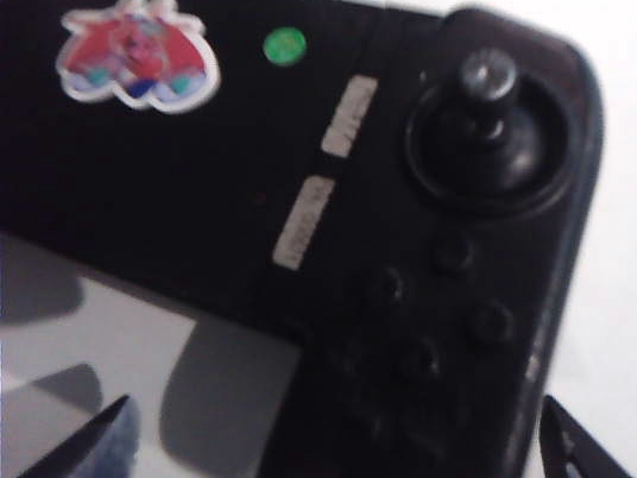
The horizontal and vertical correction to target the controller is 1 millimetre right and 28 millimetres up.
